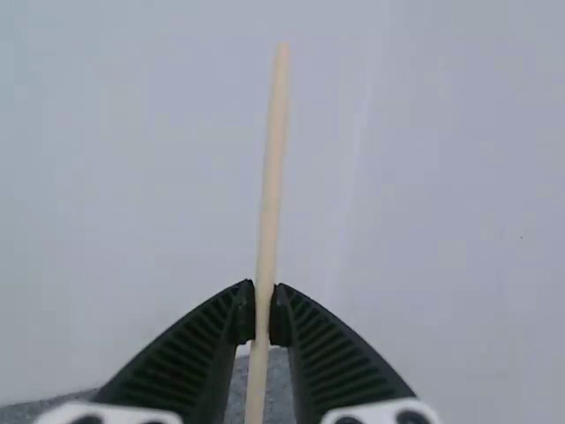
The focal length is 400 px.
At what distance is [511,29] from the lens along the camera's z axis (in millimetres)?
359

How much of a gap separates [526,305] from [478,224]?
3.31 inches

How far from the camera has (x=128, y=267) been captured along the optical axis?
1.431ft

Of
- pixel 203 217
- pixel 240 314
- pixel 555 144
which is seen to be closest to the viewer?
pixel 240 314

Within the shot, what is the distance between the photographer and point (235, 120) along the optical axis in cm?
42.6

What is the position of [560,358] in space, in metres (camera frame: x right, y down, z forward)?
(0.245, 0.131, 0.346)

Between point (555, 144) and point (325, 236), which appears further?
point (325, 236)

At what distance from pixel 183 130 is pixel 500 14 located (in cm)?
31.6

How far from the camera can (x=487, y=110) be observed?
382 millimetres

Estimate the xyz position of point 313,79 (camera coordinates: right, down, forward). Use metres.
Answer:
(0.041, -0.143, 0.452)

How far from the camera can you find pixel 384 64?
470 mm

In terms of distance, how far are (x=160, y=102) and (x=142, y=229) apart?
13.4 cm

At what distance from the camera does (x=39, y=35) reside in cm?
31.8

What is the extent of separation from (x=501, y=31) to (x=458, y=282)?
247 mm

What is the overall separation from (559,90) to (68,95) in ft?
1.351

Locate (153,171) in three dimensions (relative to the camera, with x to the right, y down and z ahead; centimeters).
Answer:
(-12.6, -3.6, 40.7)

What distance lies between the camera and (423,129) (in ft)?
1.444

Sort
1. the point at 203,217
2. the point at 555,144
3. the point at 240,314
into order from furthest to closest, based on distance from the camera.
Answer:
the point at 203,217, the point at 555,144, the point at 240,314

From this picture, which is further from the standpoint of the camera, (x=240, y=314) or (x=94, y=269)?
(x=94, y=269)

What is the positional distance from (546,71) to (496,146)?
0.241 feet

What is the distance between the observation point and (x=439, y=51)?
0.416 metres

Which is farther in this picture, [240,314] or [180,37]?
[180,37]

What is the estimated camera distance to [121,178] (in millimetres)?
396
